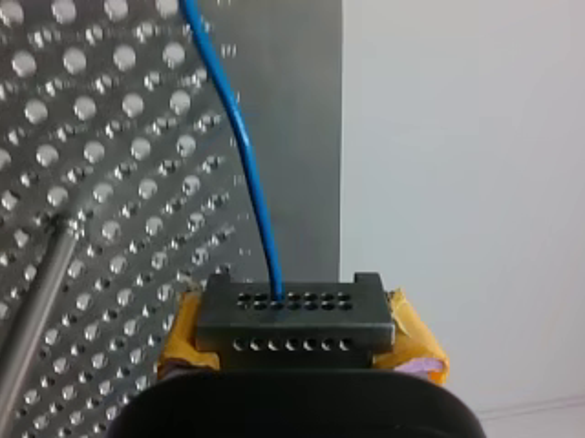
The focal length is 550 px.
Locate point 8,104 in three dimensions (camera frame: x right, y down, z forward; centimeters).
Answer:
(-11.9, -4.8, 23.0)

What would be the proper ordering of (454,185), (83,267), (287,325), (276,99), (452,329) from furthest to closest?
(452,329) > (454,185) > (83,267) > (276,99) > (287,325)

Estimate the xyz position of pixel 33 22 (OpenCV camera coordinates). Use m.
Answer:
(-0.102, -0.077, 0.218)

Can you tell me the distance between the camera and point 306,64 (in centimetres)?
24.3

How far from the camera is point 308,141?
259 millimetres

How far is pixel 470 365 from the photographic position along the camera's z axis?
115.1cm

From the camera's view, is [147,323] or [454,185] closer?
[147,323]

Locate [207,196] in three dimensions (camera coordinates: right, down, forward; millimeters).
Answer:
(-41, -11, 263)

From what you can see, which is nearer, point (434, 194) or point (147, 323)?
point (147, 323)

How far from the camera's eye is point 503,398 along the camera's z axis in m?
1.208

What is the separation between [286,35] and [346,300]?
0.151m

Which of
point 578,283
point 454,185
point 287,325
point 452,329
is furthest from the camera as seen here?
point 452,329

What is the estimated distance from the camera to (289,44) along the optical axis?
0.238 m

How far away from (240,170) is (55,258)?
9.0 centimetres

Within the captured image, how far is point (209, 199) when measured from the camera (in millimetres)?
264

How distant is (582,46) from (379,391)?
0.652 metres

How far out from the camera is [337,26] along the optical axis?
0.780 feet

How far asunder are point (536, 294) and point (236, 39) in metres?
0.935

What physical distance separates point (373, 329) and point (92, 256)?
0.195 meters

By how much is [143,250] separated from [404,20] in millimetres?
313

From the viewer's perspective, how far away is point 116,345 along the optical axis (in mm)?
296

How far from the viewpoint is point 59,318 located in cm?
28.0

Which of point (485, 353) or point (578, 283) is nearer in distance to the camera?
point (578, 283)
